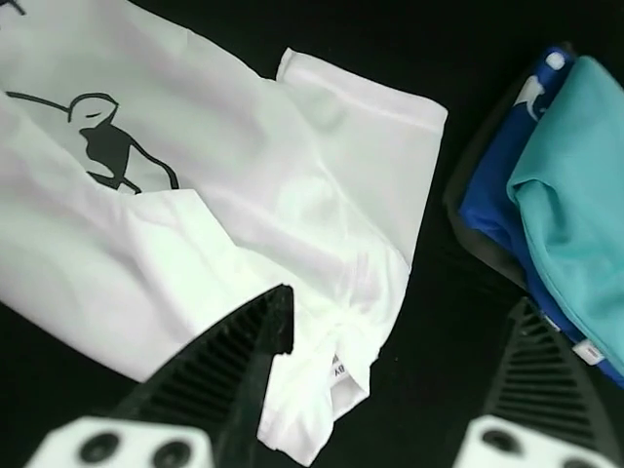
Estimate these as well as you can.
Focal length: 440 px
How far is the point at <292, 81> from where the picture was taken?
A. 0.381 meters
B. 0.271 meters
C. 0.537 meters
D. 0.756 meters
B.
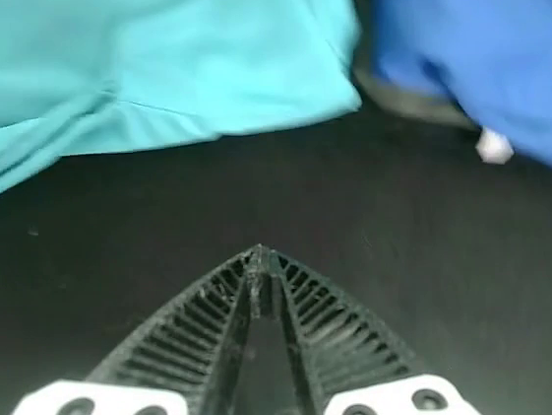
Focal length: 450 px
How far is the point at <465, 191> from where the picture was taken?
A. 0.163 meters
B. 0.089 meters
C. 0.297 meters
C.
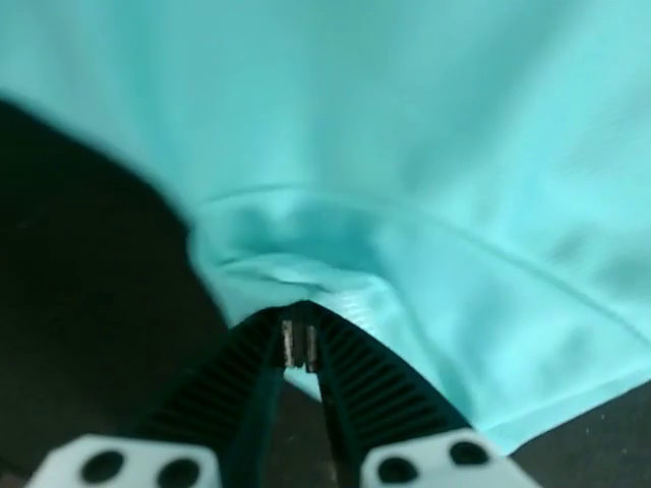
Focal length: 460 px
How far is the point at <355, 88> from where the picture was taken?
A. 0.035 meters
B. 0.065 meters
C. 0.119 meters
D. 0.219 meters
C.
